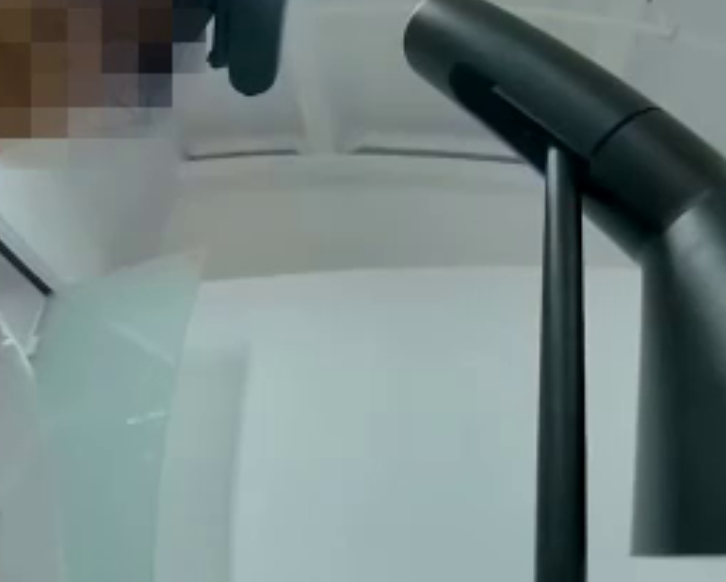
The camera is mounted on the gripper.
Prompt: I'd like to know the distance between pixel column 365, row 442 and pixel column 326, row 38. Report lengths in metres.
Response: The real-world distance between pixel column 365, row 442 and pixel column 326, row 38 is approximately 2.08 m.

Prompt: I'd like to know the distance between pixel column 442, row 348 and pixel column 346, row 326. Report lengths in metres.
Response: The real-world distance between pixel column 442, row 348 and pixel column 346, row 326 is approximately 0.42 m.

Prompt: I'd like to know the distance between pixel column 343, row 272 and pixel column 204, row 580. Report lengths in metres.
Response: The real-world distance between pixel column 343, row 272 and pixel column 204, row 580 is approximately 1.37 m.

Prompt: From where the camera is, is pixel column 346, row 326 the more distant one compared to pixel column 326, row 38?
Response: nope

